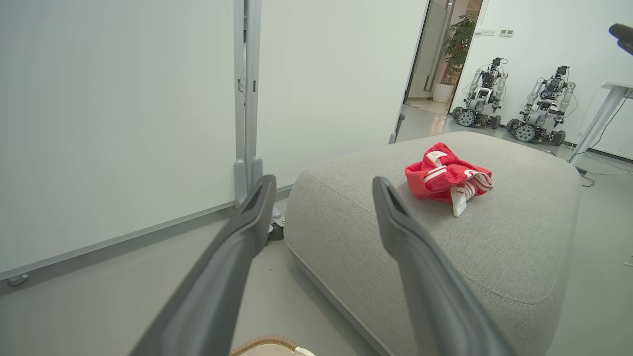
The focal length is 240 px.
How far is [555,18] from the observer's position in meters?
2.58

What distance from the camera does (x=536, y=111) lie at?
2.69 meters

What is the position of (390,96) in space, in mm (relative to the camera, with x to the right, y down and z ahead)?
(409, -408, 1336)

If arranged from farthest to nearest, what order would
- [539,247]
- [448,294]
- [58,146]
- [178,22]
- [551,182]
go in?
[551,182] > [178,22] > [58,146] > [539,247] > [448,294]

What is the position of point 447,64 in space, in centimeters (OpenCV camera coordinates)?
(240.8, -193.2, 437.9)

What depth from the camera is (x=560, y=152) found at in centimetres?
254.7

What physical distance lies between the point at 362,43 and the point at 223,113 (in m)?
0.68

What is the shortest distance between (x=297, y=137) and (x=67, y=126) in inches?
26.39

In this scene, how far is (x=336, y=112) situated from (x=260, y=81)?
15.97 inches

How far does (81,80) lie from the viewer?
19.19 inches

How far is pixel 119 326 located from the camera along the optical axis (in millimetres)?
512

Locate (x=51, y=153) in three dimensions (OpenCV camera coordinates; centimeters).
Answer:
(-57.3, -3.6, 49.2)

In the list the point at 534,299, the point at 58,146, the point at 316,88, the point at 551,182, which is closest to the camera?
the point at 534,299

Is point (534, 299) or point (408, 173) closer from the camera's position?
point (534, 299)

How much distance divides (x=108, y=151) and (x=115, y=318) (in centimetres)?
39.1

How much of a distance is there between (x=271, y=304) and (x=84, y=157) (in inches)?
22.46

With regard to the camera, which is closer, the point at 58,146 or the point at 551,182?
the point at 58,146

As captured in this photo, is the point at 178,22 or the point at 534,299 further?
the point at 178,22

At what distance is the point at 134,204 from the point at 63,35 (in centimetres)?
41.7

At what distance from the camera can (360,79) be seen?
1.11 m

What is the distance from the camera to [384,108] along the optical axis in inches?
52.70

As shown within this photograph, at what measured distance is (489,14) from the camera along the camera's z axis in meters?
3.12

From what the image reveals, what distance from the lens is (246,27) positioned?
2.274 ft
